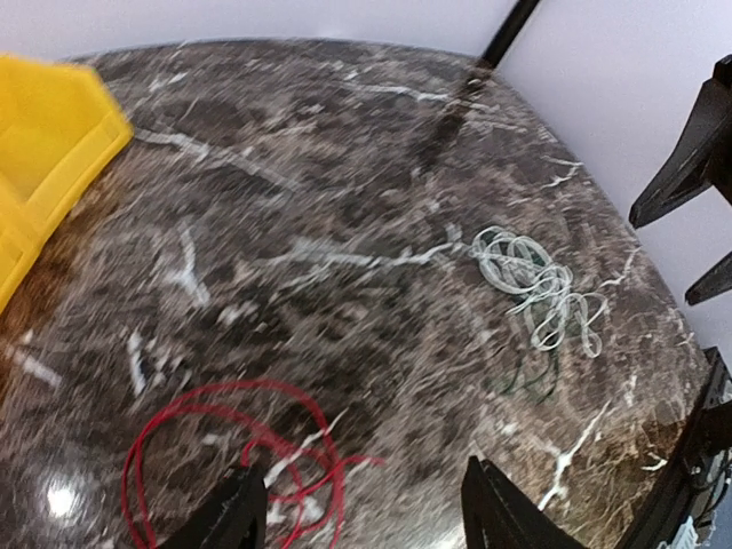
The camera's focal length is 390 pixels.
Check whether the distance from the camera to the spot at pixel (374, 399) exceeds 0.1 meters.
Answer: Yes.
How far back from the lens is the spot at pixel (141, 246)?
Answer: 25.2 centimeters.
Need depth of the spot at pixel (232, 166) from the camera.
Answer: 31.7 centimeters.
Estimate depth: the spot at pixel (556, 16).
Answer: 58.5 centimeters.
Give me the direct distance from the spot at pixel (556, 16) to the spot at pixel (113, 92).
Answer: 76.6 centimeters.
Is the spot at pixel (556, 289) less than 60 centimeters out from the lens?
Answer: Yes.
